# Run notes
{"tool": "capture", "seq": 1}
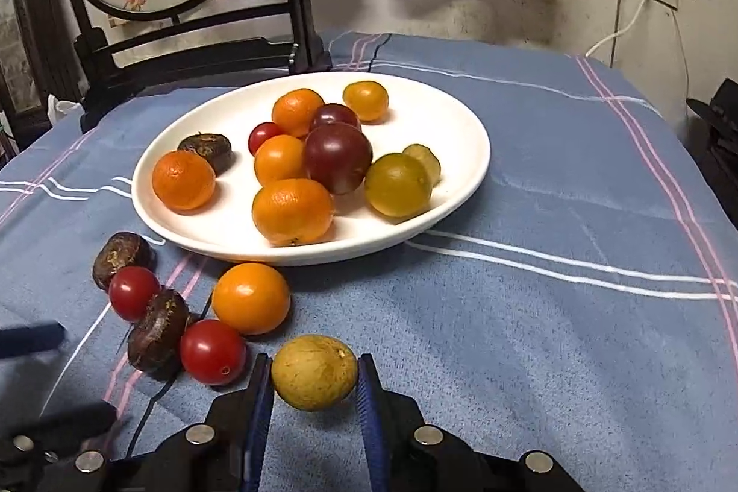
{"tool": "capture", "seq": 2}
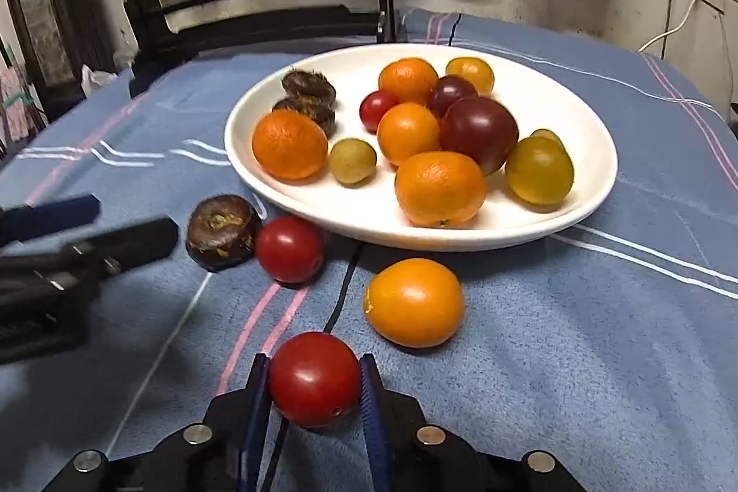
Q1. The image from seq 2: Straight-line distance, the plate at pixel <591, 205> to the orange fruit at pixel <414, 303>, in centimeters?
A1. 10.0 centimetres

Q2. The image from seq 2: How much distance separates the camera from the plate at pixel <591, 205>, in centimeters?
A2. 13.4 centimetres

